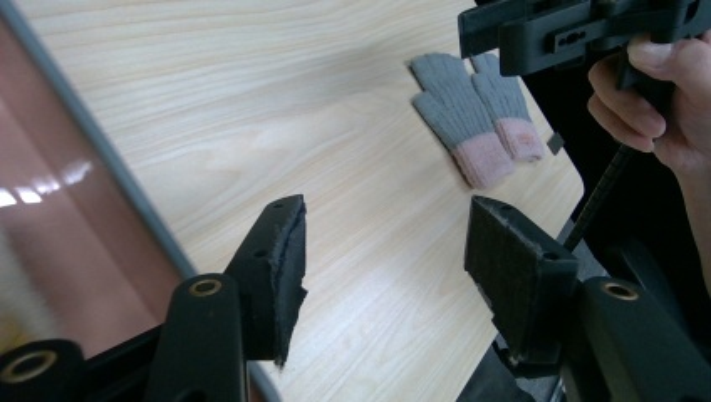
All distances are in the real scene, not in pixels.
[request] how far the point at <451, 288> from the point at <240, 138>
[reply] Around 21.6 cm.
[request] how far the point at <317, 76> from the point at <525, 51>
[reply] Around 19.1 cm.
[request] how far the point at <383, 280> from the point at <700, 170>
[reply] Around 22.3 cm.
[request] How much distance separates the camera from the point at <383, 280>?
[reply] Around 28.4 cm.
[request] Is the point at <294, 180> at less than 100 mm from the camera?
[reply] Nope.
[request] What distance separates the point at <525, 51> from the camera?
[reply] Around 16.2 cm.
